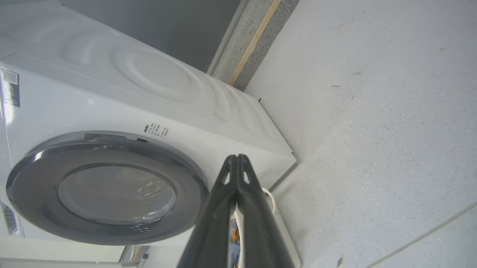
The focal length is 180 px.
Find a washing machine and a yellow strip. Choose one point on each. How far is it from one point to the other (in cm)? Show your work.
Washing machine: pixel (123, 129), depth ≈ 39.6 cm
Yellow strip: pixel (272, 9), depth ≈ 90.0 cm
Gap across the image ≈ 73.7 cm
Depth gap = 90.0 - 39.6 = 50.4 cm
Distance = sqrt(gap across the image^2 + depth gap^2) = sqrt(73.7^2 + 50.4^2) = 89.3 cm
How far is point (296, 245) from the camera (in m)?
0.537
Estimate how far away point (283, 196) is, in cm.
64.7
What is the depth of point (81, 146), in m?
0.358
